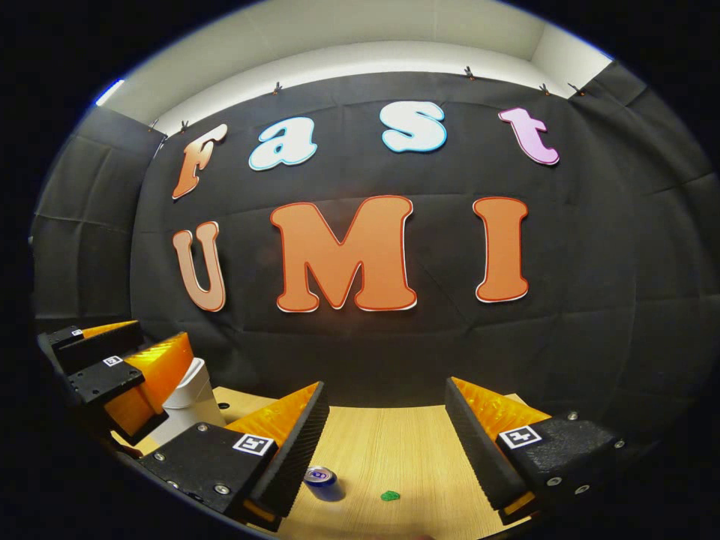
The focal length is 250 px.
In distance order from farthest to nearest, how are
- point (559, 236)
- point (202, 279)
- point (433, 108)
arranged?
point (202, 279)
point (433, 108)
point (559, 236)

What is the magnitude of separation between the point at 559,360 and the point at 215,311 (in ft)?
3.644

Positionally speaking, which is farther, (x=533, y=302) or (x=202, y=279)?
(x=202, y=279)

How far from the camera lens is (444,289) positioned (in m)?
0.548

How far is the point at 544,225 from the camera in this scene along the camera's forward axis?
497mm

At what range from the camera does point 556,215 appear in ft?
1.600

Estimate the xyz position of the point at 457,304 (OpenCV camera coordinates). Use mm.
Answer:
(240, 97, 545)

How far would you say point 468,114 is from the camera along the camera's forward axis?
52.5cm

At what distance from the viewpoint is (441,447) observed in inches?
15.30

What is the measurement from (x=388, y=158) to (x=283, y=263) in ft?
1.390

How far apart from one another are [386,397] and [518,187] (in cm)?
77.2

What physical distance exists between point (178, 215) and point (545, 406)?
5.074ft

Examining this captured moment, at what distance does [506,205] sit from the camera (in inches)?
20.15

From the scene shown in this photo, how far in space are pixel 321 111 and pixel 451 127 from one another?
41.6 centimetres

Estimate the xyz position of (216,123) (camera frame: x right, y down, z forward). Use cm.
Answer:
(-61.3, -69.3, 67.0)

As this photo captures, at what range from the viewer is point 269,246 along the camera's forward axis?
0.622m

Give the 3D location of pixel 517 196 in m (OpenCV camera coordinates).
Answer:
(0.415, -0.228, 0.509)

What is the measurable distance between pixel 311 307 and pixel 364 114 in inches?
26.15

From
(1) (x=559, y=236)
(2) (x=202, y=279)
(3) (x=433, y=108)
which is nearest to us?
(1) (x=559, y=236)

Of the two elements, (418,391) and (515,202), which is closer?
(515,202)

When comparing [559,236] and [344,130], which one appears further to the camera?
[344,130]

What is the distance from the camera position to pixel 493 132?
1.685 feet

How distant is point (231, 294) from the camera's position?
2.125ft
